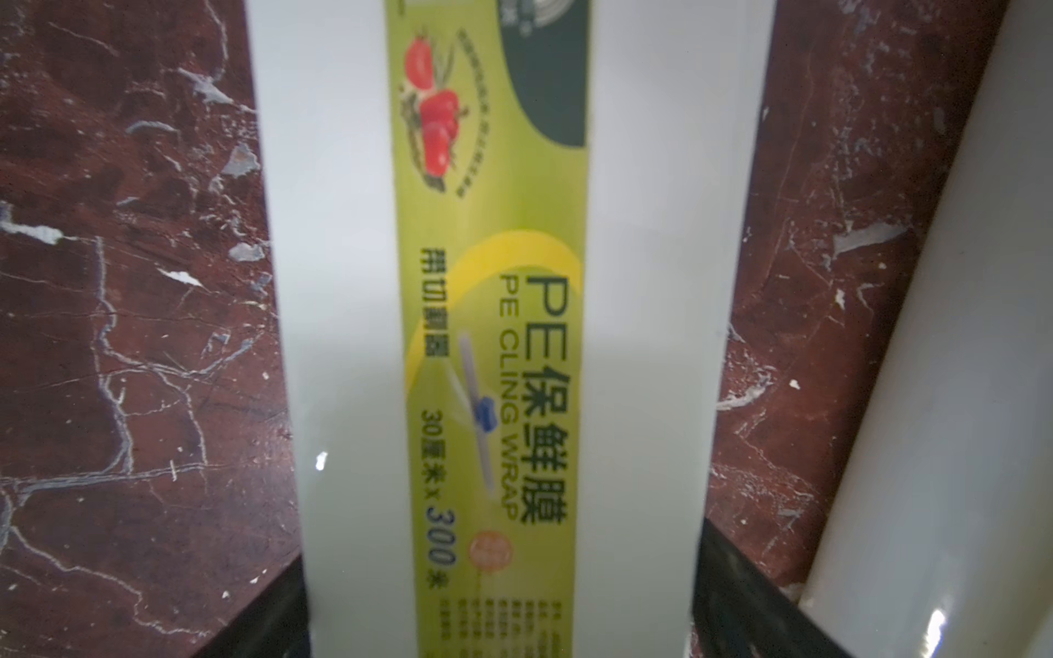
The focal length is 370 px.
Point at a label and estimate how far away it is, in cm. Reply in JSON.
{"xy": [488, 62], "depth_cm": 5.7}
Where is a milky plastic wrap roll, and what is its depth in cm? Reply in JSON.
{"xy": [930, 579], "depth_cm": 13.5}
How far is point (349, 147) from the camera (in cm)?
6.0
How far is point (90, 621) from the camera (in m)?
0.170
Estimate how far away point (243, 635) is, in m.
0.061
